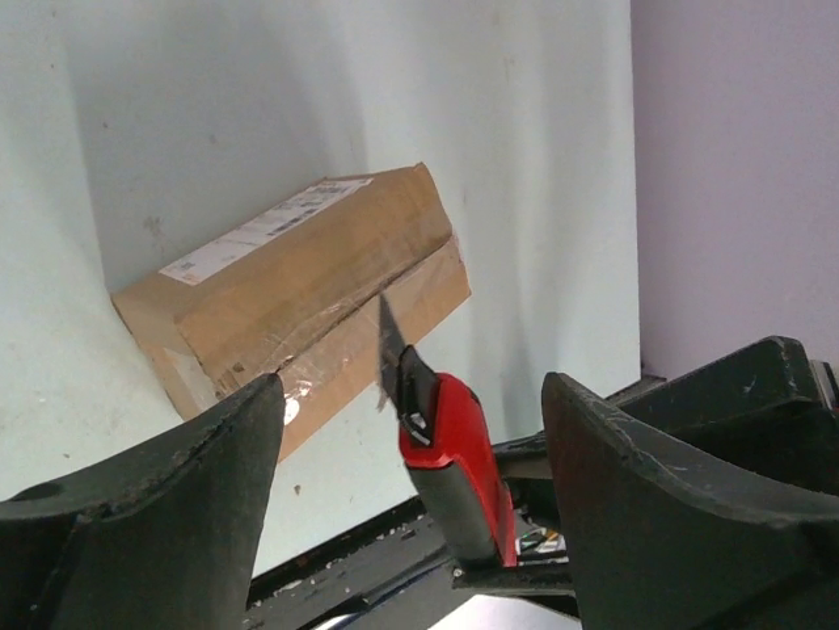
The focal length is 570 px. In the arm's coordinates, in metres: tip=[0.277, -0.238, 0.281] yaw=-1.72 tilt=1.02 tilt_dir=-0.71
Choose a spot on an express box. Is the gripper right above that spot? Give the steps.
Express box: at (300, 297)
Spot straight below the gripper: (411, 383)
Offset right in the image ≈ 0.050 m, ignoring height (the point only appears left of the landing spot because of the viewpoint)
Offset up in the image ≈ 0.017 m
Image right, in the arm's axes = (cos(yaw), sin(yaw)) = (cos(-1.72), sin(-1.72)) = (-0.149, -0.989)
Image up, in the arm's axes = (-sin(yaw), cos(yaw)) = (0.989, -0.149)
Move = offset right × image right + offset up × image up = 0.050 × (-0.149, -0.989) + 0.017 × (0.989, -0.149) = (0.009, -0.052) m
New position = tip + move = (0.277, -0.238) + (0.009, -0.052) = (0.286, -0.290) m
Distance to move = √(0.009² + (-0.052)²) = 0.053 m
Lined up (within 0.02 m)? 0.053 ≥ 0.02, so no
